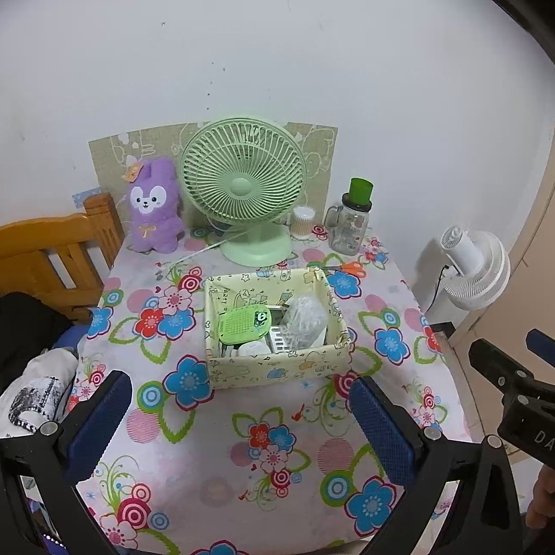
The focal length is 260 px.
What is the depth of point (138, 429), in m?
0.346
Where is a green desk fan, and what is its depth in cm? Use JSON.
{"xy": [241, 168], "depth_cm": 37.1}
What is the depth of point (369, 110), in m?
0.454
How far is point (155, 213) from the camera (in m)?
0.550
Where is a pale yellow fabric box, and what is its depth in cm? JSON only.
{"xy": [265, 286], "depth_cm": 43.8}
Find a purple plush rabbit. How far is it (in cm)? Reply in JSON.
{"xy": [156, 224], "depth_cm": 56.5}
